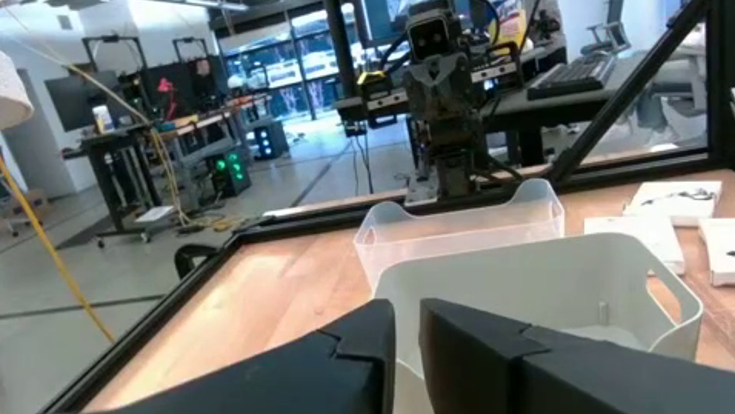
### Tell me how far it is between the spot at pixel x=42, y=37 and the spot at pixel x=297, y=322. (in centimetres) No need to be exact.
495 centimetres

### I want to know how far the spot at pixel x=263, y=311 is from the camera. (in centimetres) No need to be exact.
60 centimetres

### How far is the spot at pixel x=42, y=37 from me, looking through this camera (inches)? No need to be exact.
170 inches

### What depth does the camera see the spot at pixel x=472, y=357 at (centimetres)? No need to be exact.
7 centimetres

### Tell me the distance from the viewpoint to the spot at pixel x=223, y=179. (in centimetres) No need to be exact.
403 centimetres

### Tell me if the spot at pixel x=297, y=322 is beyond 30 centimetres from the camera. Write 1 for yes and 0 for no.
1

